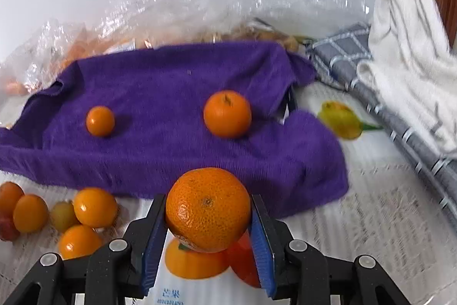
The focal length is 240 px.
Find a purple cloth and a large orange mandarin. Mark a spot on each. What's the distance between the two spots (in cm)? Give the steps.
Purple cloth: at (157, 93), depth: about 28.4 cm
Large orange mandarin: at (208, 212), depth: about 9.6 cm
Offset across the image: about 10.7 cm
Depth offset = 28.4 - 9.6 = 18.8 cm
Total distance = sqrt(offset across the image^2 + depth offset^2) = sqrt(10.7^2 + 18.8^2) = 21.6 cm
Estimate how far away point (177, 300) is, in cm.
12.5
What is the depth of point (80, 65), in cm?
33.8
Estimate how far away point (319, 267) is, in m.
0.063
